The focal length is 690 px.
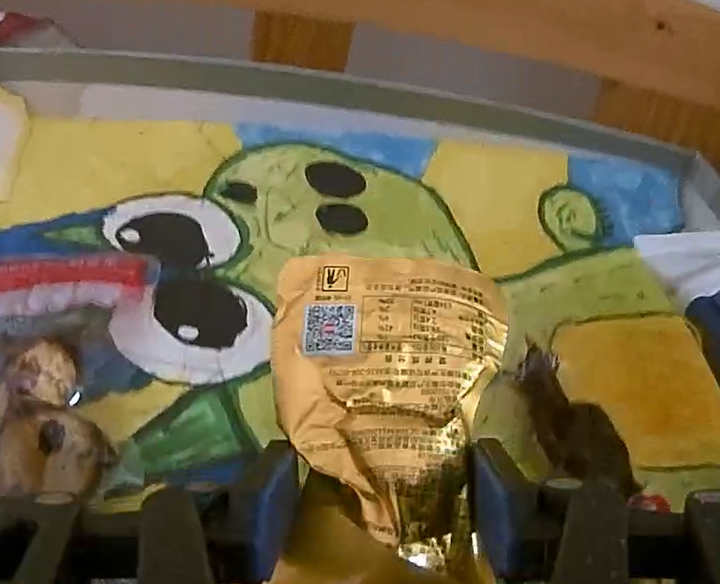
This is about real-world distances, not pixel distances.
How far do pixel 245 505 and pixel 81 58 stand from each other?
8.95 inches

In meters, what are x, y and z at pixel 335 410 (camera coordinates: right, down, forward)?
(-0.005, 0.026, 0.150)

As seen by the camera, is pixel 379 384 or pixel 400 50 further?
pixel 400 50

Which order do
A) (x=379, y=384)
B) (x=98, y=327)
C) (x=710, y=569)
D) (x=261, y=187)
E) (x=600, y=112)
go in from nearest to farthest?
(x=710, y=569) → (x=379, y=384) → (x=98, y=327) → (x=261, y=187) → (x=600, y=112)

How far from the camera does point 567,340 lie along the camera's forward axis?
0.809 ft

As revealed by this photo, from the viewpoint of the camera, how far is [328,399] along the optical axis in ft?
0.497

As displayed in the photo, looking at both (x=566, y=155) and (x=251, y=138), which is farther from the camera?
(x=566, y=155)

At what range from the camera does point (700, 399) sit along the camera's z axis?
24.0 centimetres

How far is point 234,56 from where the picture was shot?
29.7 cm

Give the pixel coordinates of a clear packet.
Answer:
(39,381)

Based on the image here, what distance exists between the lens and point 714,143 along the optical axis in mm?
351

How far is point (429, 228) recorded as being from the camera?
27.1cm

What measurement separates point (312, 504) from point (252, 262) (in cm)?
11.8

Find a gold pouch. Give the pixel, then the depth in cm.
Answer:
[392,381], 15.2 cm

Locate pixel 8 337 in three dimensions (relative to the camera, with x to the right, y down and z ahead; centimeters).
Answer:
(-10.2, 1.3, 17.9)

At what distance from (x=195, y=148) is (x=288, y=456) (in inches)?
6.95

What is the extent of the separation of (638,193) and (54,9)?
0.292 meters

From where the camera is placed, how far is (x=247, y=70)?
0.276 metres

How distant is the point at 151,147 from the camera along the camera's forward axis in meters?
0.263
